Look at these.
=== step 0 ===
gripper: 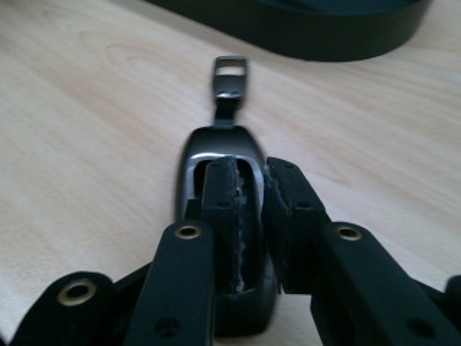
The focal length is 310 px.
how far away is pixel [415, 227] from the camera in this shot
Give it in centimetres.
13.2
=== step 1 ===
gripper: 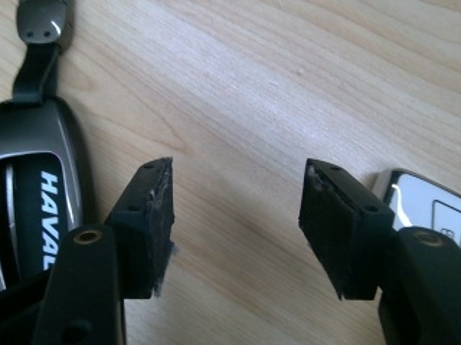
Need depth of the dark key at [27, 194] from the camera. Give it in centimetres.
10.9
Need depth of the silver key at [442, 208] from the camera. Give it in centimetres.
12.4
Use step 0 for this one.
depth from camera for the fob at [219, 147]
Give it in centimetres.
12.0
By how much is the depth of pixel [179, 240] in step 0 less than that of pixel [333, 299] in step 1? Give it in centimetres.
6.0
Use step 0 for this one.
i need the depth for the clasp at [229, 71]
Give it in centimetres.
17.8
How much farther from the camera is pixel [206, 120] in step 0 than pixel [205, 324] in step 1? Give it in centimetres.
4.6
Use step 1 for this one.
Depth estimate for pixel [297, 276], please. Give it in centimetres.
12.8
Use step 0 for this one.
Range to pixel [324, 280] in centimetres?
7.2
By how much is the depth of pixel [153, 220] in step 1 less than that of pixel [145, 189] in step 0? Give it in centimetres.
6.8
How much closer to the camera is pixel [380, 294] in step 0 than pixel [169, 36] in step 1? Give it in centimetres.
8.1
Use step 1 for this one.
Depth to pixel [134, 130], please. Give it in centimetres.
12.9
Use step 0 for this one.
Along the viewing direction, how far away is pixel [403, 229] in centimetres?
13.1
